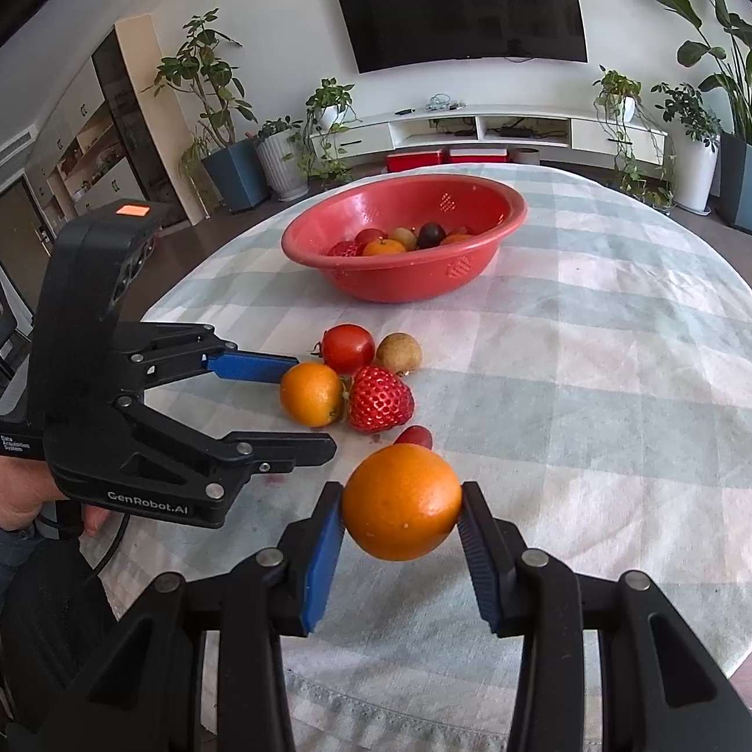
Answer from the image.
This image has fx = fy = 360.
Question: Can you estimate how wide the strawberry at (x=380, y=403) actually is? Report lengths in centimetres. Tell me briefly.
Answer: Close to 3.4 centimeters.

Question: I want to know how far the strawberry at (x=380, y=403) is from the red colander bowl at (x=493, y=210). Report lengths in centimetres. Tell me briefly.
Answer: Around 21.0 centimeters.

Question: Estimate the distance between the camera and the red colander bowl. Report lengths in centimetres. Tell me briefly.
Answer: I'd say 26.7 centimeters.

